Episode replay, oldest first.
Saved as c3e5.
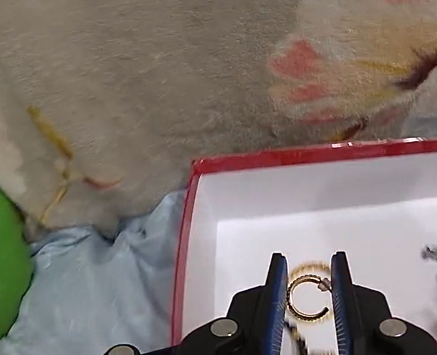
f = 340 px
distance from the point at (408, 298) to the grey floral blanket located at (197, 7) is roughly 30.1 cm
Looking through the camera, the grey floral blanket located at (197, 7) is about 23.3 cm away.
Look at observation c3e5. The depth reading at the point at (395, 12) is 22.0 cm.
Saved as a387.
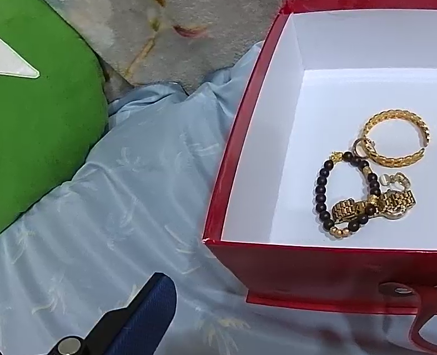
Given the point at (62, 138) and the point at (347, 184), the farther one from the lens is the point at (62, 138).
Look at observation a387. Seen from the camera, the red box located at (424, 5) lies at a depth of 23.3 cm.
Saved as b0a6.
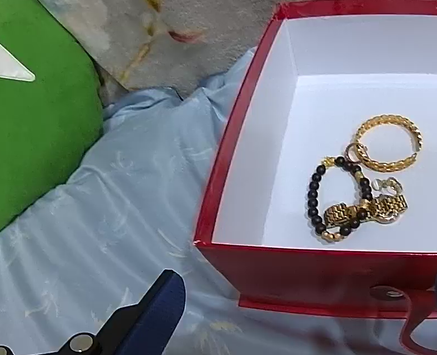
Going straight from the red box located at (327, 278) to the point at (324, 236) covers 7.4 cm.
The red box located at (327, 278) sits 15.5 cm from the camera.
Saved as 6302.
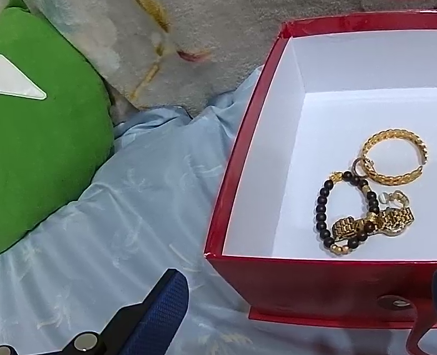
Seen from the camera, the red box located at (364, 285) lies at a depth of 14.6 cm.
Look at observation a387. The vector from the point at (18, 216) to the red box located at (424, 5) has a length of 49.9 cm.
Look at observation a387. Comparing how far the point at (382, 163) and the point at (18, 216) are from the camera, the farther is the point at (18, 216).
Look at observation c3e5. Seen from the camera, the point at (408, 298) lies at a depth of 25.8 cm.
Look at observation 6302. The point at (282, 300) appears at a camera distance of 18.8 cm.
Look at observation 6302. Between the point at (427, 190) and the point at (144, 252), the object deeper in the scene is the point at (144, 252).
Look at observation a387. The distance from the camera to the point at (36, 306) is 27.9 cm.
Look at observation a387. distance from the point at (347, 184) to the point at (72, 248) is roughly 26.2 cm
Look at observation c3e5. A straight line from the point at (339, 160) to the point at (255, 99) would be 9.4 cm long.
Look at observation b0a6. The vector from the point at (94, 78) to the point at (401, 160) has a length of 36.9 cm.
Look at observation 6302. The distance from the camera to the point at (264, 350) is 20.2 cm.
